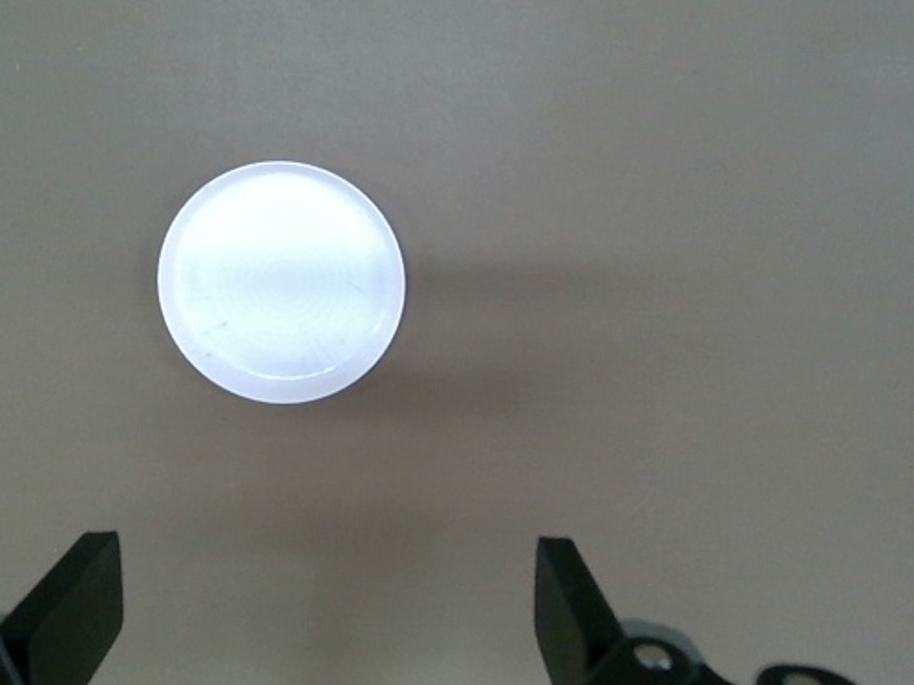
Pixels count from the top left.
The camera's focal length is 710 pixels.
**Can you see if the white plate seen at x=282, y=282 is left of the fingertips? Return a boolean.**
true

